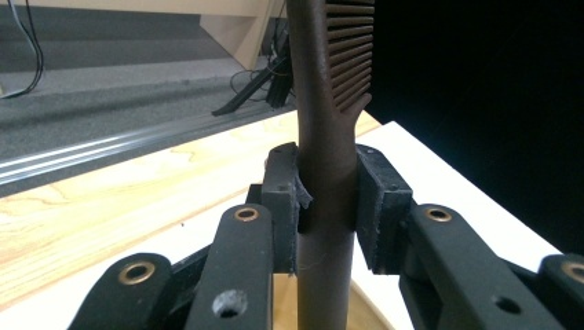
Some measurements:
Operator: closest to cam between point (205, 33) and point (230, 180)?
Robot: Point (230, 180).
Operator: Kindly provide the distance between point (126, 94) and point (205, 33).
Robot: 90.3 centimeters.
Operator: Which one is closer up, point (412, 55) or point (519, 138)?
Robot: Point (519, 138).
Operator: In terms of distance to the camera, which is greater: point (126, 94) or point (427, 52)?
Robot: Point (126, 94).
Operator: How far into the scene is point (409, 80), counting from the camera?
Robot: 113.5 centimeters.
